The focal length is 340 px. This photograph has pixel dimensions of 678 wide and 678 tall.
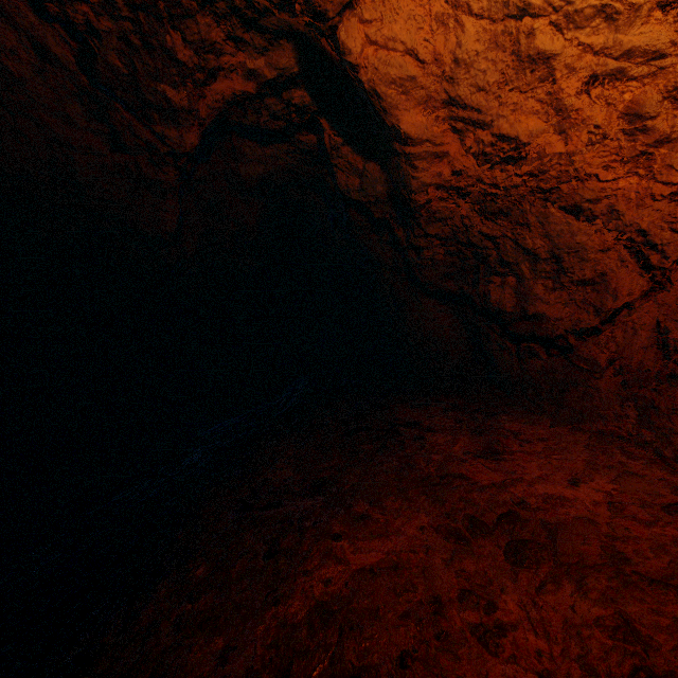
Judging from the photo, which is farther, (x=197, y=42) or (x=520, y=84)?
(x=197, y=42)

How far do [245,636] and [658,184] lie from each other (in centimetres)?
383

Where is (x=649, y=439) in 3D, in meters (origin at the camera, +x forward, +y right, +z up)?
(2.21, 2.03, -0.65)

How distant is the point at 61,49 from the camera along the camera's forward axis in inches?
114

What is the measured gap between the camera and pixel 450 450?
2.66 meters

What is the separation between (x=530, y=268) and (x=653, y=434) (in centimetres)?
170

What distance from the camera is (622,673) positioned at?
1.15 meters

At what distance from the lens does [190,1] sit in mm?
2756

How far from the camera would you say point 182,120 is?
11.0 ft

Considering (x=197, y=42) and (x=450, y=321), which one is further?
(x=450, y=321)

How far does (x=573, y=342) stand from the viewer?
2.91 m

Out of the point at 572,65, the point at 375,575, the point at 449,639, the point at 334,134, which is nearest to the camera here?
the point at 449,639

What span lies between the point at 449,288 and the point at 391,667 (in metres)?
3.62

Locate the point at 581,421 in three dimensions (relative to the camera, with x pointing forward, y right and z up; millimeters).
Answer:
(2648, 1891, -641)

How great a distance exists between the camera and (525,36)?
262 cm

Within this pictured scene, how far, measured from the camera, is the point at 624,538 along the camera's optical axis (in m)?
1.63

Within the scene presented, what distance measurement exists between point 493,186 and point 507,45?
1084mm

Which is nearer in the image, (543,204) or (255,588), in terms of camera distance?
(255,588)

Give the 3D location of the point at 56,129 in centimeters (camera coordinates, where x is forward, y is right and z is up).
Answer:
(325, -270, 200)

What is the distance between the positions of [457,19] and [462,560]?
3.99 metres

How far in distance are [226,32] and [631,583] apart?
463cm

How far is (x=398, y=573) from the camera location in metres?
1.72

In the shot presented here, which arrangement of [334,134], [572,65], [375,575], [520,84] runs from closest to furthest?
[375,575], [572,65], [520,84], [334,134]
